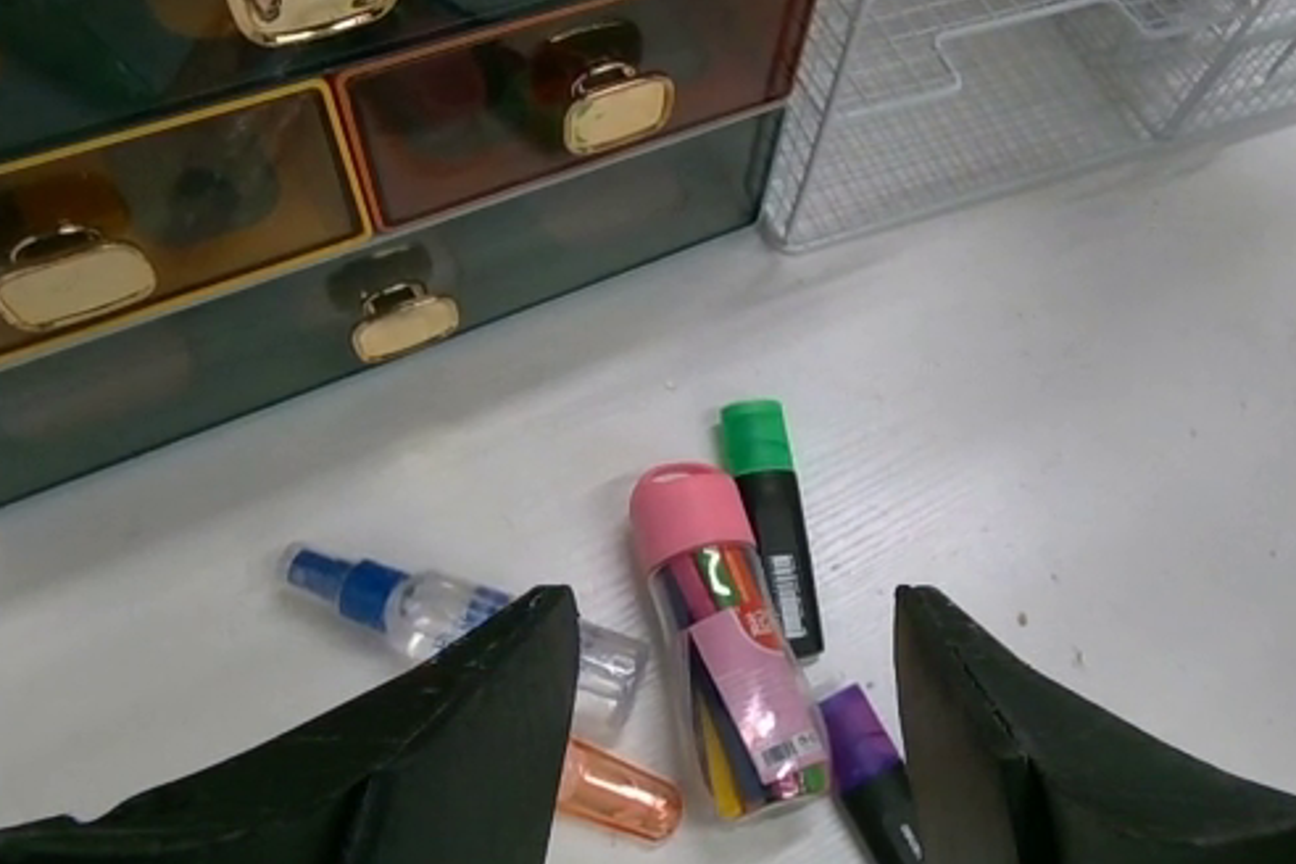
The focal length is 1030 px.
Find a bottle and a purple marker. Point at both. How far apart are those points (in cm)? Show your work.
Bottle: at (746, 717), depth: about 33.8 cm
Purple marker: at (875, 794), depth: about 36.3 cm
Offset across the image: about 5.5 cm
Depth offset = 36.3 - 33.8 = 2.5 cm
Straight-line distance = sqrt(offset across the image^2 + depth offset^2) = sqrt(5.5^2 + 2.5^2) = 6.0 cm
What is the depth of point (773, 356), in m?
0.445
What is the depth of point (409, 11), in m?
0.274
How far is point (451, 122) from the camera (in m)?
0.317
